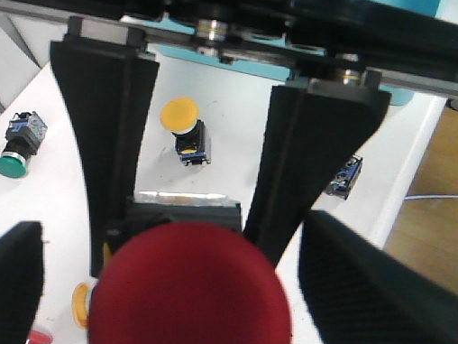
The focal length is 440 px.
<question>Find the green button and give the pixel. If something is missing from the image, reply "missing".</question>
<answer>[14, 156]</answer>
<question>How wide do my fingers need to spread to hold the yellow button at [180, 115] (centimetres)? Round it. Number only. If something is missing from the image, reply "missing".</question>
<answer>4</answer>
